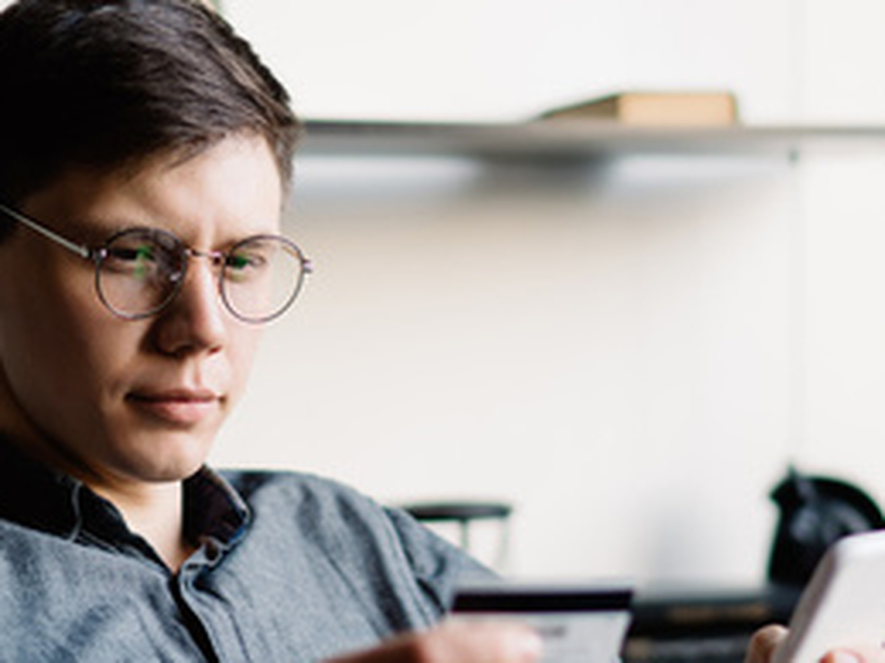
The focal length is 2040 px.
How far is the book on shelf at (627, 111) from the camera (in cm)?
228.9
